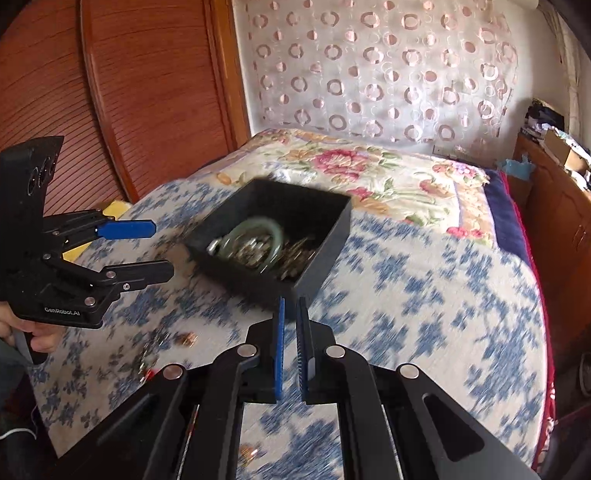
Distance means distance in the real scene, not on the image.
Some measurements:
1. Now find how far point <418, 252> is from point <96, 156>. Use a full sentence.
A straight line from point <96, 156> to point <418, 252> would be 103.3 centimetres long.
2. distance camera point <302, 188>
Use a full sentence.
The image puts point <302, 188> at a depth of 26.0 centimetres.
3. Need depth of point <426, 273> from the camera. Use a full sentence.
The camera is separated from point <426, 273> by 22.2 centimetres.
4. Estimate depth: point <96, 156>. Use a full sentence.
Along the camera's viewing axis, point <96, 156> is 62.9 centimetres out.
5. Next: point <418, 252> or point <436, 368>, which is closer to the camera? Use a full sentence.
Checking point <418, 252> against point <436, 368>, the one with less depth is point <436, 368>.
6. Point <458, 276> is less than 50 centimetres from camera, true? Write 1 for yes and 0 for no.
1
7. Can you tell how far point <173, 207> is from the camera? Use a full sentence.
Along the camera's viewing axis, point <173, 207> is 36.8 centimetres out.
